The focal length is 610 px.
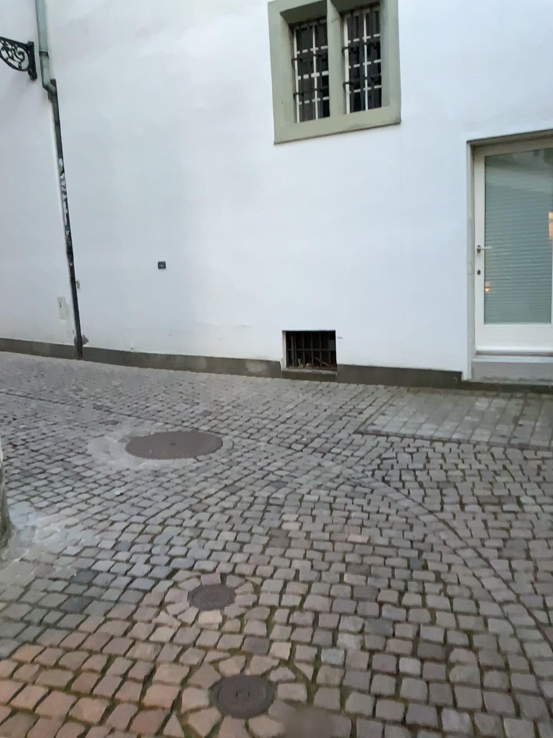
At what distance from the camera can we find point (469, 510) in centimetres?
333

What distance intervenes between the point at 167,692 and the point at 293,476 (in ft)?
6.80

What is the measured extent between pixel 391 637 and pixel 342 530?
91 cm

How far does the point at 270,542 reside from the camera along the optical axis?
9.94 ft

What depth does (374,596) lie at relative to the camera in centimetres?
252

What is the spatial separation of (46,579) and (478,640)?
179 cm

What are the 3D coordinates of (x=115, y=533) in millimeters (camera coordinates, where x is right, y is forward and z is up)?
(-811, 3111, -873)

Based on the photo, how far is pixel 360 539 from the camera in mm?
3051

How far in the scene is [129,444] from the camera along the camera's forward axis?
15.2 ft

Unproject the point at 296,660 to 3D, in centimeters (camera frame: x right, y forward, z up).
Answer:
(7, 212, -103)

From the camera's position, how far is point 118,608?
2453 mm

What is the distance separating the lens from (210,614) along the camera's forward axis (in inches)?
94.7

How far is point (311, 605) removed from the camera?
246 centimetres

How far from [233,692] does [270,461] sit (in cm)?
234

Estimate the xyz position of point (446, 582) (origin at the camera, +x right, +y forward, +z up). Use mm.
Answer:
(734, 2635, -950)

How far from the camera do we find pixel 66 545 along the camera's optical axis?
298cm
